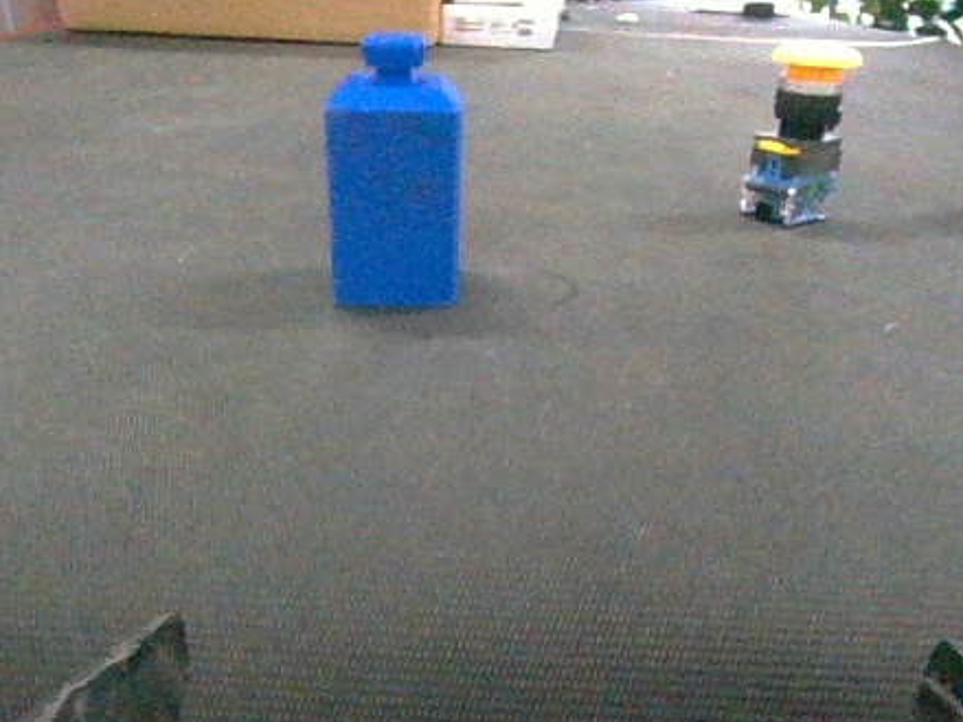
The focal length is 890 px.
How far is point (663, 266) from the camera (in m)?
0.390
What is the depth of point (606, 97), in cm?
79.0
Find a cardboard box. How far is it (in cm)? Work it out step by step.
Pixel: (527, 25)
Endpoints: (445, 13), (561, 18)
Size in the image = √((561 − 445)² + (18 − 13)²) = 116 px
Actual size ≈ 14.6 cm
Depth = focal length × actual size ÷ size in the image = 890 × 14.6 ÷ 116 = 112.0 cm
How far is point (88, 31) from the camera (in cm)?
108.9
